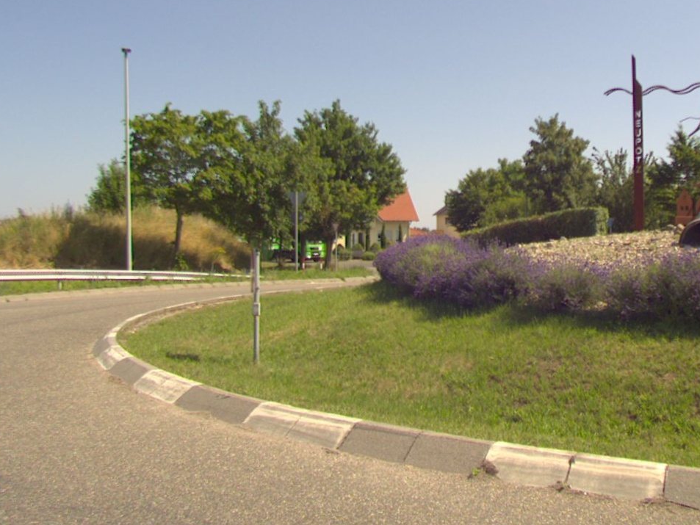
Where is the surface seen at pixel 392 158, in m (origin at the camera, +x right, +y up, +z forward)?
(2.73, 6.36, 45.70)

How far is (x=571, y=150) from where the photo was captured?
51261 millimetres

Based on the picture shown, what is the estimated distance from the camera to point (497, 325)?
8.48 metres

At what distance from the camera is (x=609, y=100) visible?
48.1ft

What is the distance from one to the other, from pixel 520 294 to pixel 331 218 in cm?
3236

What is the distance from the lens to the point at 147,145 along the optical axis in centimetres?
3352

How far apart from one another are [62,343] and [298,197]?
26.7 metres

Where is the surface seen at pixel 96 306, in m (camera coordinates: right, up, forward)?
(-6.19, -1.03, 19.34)

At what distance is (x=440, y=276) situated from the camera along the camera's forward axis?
10.2 m

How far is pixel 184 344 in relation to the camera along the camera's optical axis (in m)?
10.6

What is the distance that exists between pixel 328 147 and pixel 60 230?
16.1 metres

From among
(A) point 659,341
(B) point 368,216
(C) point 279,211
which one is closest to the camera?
(A) point 659,341

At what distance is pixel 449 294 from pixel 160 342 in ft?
13.0

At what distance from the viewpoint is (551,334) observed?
7757 millimetres

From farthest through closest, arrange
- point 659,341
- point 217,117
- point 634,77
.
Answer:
point 217,117
point 634,77
point 659,341

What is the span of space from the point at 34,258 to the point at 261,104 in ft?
38.8

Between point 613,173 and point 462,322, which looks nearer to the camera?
point 462,322

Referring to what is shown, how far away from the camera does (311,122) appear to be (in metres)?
47.6

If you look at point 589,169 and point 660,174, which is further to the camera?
point 589,169

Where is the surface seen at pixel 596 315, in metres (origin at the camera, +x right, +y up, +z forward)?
(2.72, -0.58, 7.85)

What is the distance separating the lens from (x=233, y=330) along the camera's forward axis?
12948 millimetres

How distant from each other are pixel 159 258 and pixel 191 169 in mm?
6303

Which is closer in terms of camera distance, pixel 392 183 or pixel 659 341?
pixel 659 341
